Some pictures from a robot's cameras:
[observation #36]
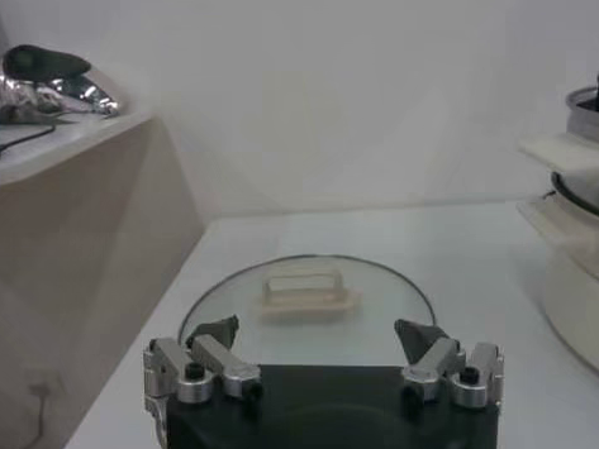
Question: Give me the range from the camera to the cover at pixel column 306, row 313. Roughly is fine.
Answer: approximately 484 mm

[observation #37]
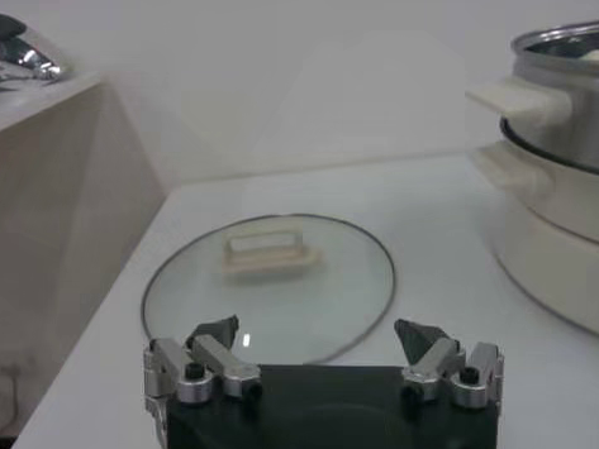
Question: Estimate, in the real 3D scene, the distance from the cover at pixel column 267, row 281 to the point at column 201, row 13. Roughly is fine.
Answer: approximately 428 mm

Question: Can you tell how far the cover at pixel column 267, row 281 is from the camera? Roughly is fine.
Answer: approximately 476 mm

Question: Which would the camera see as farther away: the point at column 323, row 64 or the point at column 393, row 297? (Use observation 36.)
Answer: the point at column 323, row 64

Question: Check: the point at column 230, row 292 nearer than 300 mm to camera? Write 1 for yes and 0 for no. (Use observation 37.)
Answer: 0

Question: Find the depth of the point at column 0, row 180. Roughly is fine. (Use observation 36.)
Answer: approximately 413 mm

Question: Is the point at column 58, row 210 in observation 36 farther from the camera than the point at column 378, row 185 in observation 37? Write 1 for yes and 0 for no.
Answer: 1

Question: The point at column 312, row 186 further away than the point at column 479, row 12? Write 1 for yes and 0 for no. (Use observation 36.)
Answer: 1

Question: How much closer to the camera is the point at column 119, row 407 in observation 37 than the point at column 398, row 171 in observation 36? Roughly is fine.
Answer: 351 mm

